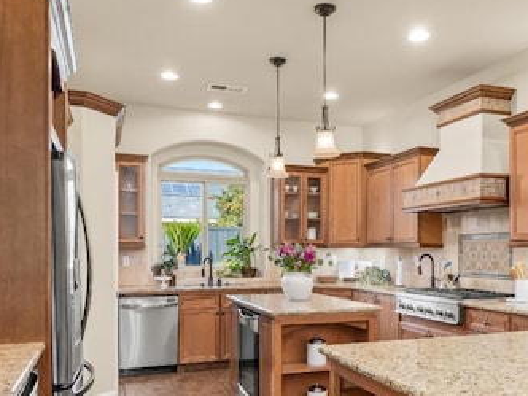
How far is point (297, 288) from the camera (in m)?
4.06
